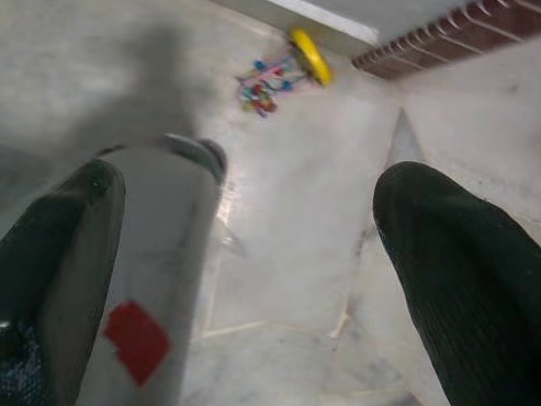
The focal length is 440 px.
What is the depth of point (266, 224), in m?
0.64
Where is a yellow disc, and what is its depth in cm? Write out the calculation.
Location: (301, 38)
Edge pixels: (293, 28), (328, 83)
Apparent size = sqrt((328 - 293)^2 + (83 - 28)^2) = 65 px
Actual size: about 8.3 cm
Depth = focal length * actual size / apparent size = 440 * 8.3 / 65 = 56.2 cm
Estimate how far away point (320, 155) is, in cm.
64.1
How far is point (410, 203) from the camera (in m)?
0.08
